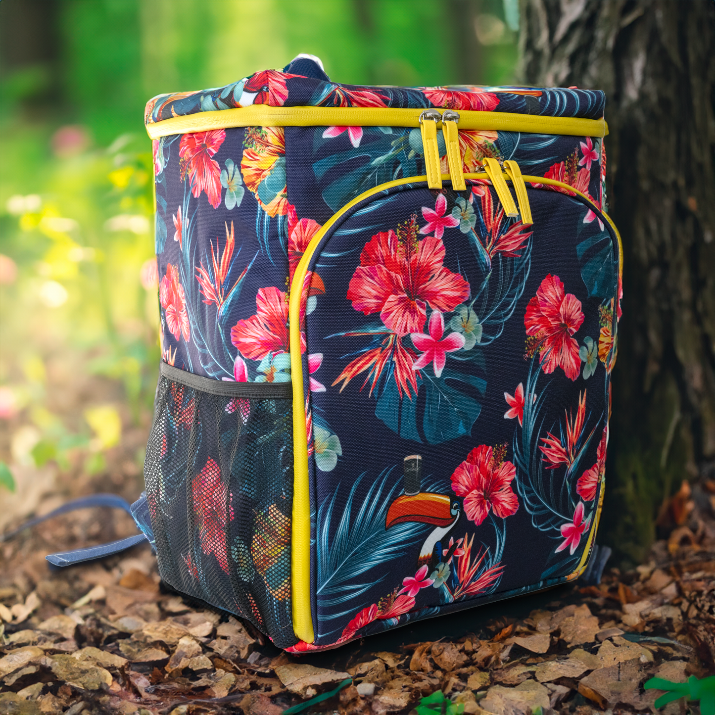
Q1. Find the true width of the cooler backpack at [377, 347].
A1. Looks like 0.313 metres.

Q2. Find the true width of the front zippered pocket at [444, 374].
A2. Looks like 0.230 metres.

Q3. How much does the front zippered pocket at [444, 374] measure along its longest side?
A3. Roughly 0.339 metres.

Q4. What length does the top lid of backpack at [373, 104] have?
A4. Maybe 0.306 metres.

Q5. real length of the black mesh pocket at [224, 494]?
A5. Looks like 0.195 metres.

